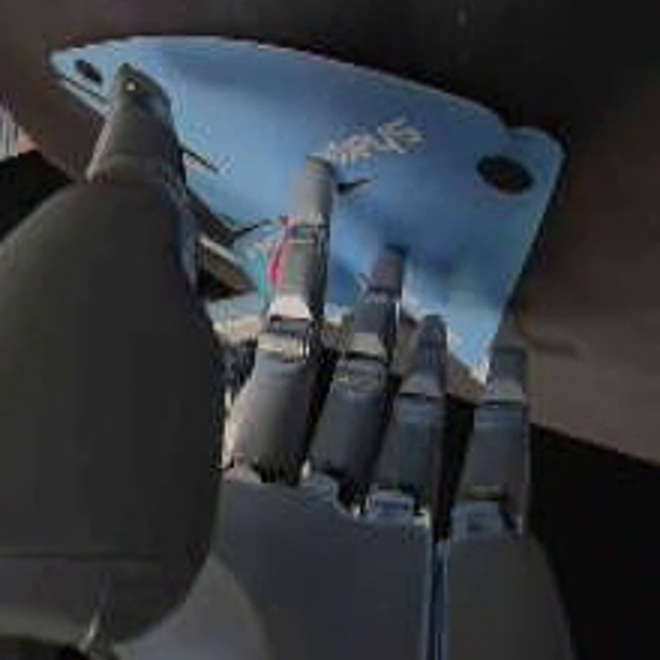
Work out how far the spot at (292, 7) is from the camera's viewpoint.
~8.4 cm.
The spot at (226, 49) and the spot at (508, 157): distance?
~8.1 cm.
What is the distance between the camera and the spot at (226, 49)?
~10.3 cm.
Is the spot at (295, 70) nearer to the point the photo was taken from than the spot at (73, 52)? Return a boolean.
True
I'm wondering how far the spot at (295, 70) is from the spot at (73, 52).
~12.3 cm.
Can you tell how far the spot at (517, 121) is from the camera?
~8.7 cm.
